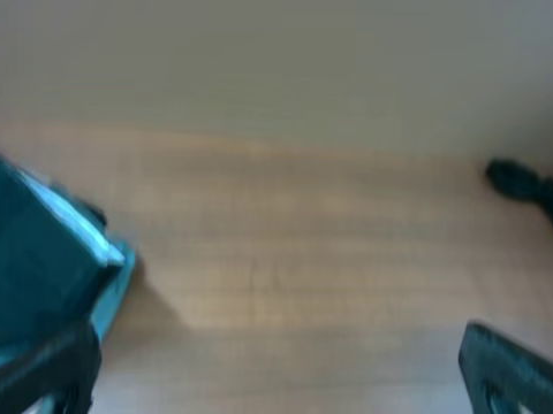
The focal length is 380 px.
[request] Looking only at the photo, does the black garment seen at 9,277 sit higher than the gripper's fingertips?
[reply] yes
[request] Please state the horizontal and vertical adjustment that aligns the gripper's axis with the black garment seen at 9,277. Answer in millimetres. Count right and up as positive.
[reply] [-248, -133]
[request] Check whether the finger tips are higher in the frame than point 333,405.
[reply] yes
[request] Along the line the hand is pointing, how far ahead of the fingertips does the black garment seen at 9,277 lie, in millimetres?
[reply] 202
